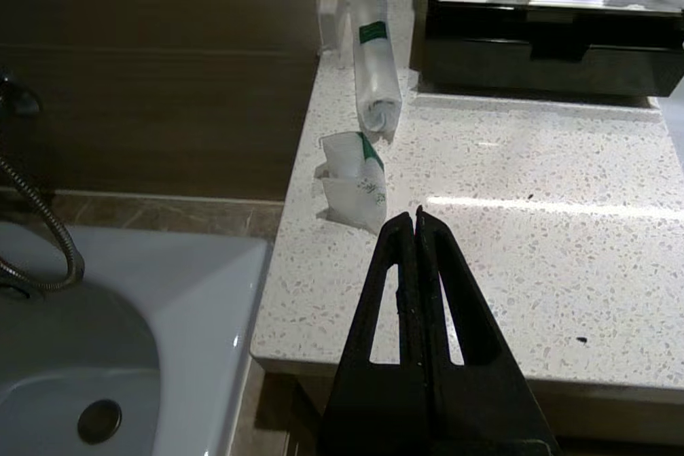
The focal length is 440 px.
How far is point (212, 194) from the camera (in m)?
0.654
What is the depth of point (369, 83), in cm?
39.8
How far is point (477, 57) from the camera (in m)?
0.365
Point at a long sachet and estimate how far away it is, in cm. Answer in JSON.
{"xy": [375, 75], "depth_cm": 40.3}
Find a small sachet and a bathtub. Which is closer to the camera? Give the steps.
Small sachet: at (353, 180), depth ≈ 30.2 cm
Bathtub: at (78, 340), depth ≈ 78.0 cm
Compare the depths: 30.2 < 78.0
Answer: small sachet
